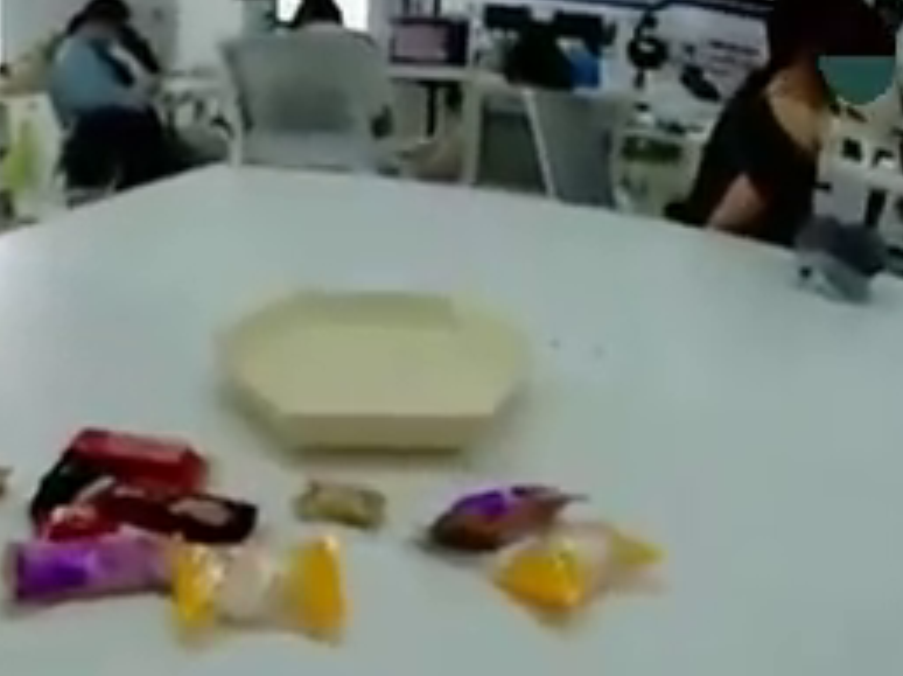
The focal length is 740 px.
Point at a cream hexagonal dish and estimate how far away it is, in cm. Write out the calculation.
Pixel: (341, 373)
Endpoints: (222, 371), (526, 371)
Apparent size = 526 - 222 = 304 px
Real size: about 20.2 cm
Distance = focal length * real size / apparent size = 740 * 20.2 / 304 = 49.2 cm
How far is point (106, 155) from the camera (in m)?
2.51
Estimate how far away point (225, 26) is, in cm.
551.2
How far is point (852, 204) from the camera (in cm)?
228.9
